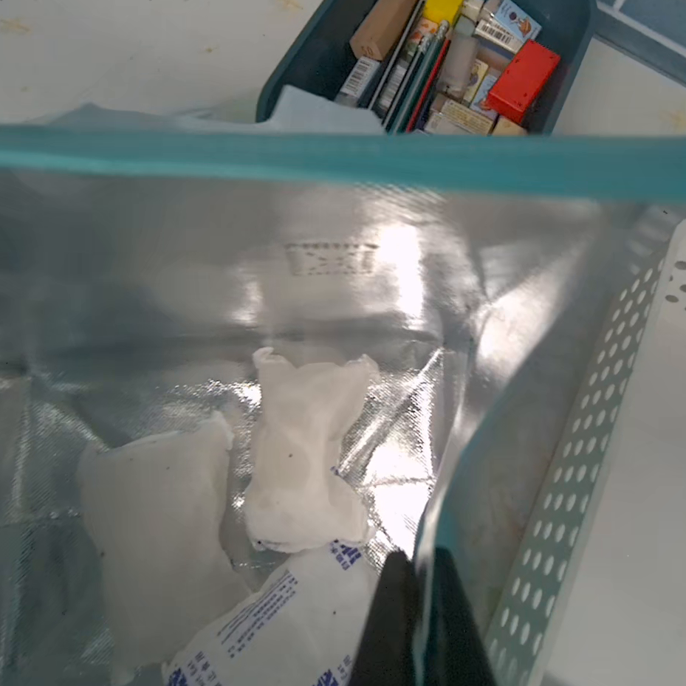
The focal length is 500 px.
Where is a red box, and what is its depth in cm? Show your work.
Location: (529, 71)
Edges: (500, 114), (543, 46)
Size in pixels = sqrt((543 - 500)^2 + (114 - 46)^2) = 80 px
Actual size: about 6.4 cm
Depth = focal length * actual size / size in pixels = 500 * 6.4 / 80 = 40.0 cm
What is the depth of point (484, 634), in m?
0.258
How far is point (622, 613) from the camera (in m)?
0.292
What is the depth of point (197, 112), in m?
0.371
